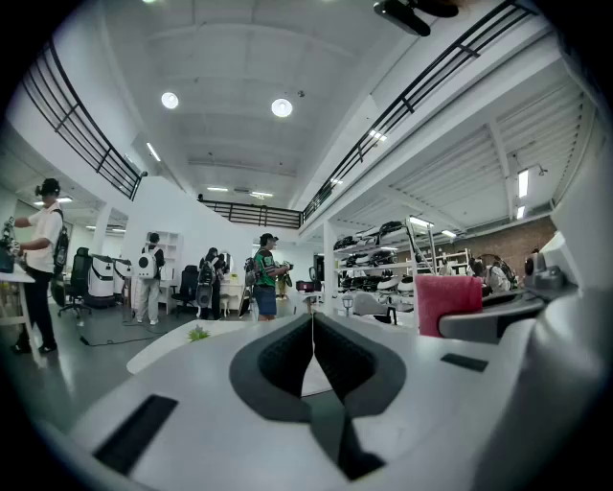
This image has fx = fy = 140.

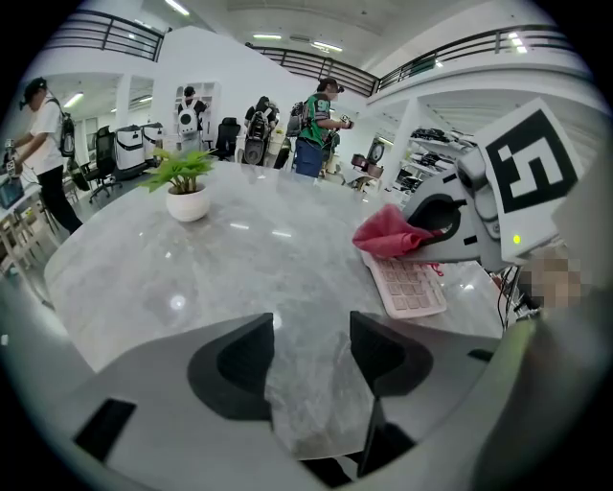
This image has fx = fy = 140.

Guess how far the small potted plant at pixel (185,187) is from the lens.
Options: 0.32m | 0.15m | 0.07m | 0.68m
0.15m
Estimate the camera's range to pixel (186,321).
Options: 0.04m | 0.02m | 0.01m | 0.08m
0.08m
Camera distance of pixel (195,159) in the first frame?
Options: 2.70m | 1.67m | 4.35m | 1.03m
4.35m
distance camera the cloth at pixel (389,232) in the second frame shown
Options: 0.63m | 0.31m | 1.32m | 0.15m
0.15m
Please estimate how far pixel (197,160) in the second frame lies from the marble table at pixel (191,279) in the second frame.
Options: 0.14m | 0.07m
0.14m
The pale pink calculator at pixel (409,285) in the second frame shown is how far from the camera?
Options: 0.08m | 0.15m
0.15m
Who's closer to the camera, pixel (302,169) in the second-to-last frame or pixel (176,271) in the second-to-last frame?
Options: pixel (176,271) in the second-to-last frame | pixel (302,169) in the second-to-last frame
pixel (176,271) in the second-to-last frame
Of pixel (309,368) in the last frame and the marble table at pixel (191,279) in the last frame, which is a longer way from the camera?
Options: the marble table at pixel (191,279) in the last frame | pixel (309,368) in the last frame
the marble table at pixel (191,279) in the last frame
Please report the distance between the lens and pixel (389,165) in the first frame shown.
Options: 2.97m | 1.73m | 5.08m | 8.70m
1.73m
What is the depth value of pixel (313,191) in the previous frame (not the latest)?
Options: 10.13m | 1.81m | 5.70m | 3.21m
5.70m
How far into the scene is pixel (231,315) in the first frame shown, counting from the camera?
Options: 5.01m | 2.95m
2.95m
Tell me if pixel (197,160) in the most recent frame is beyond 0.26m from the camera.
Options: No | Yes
No
